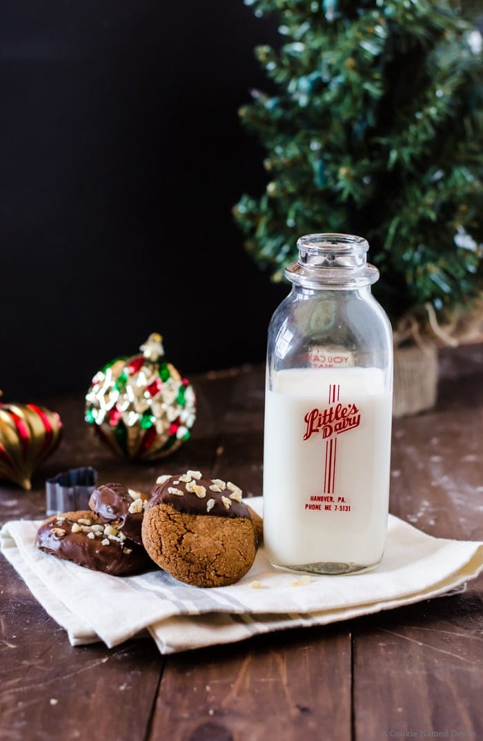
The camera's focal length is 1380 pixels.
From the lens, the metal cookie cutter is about 99.9 cm away.
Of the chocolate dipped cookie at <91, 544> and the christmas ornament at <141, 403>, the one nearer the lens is the chocolate dipped cookie.
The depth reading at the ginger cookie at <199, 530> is 82.5 cm.
